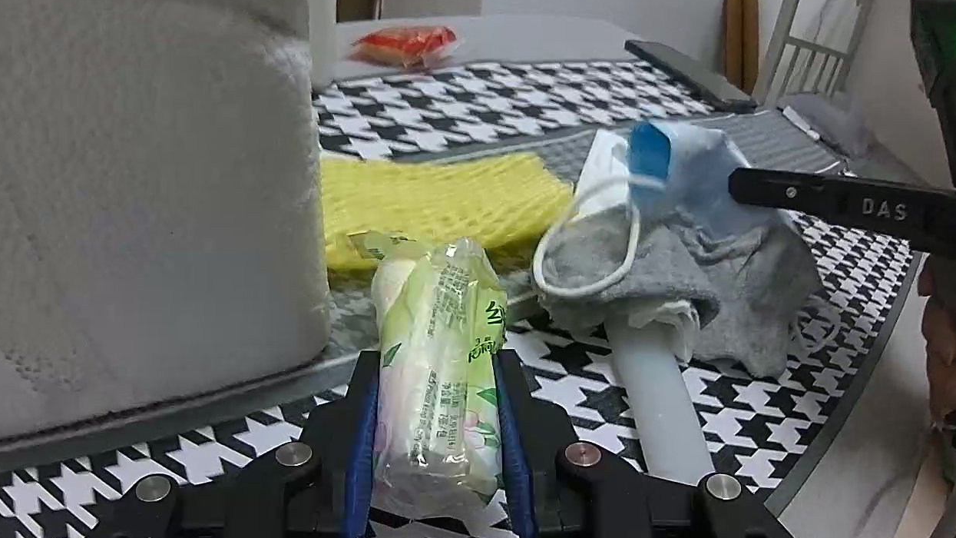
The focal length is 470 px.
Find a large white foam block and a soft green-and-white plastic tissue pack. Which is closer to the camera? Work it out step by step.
Large white foam block: pixel (72, 138), depth ≈ 6.9 cm
Soft green-and-white plastic tissue pack: pixel (441, 376), depth ≈ 9.7 cm
Depths: 6.9 < 9.7
Closer to the camera: large white foam block
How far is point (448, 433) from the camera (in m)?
0.09
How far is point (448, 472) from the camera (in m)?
0.08
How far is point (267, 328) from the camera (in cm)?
12.7
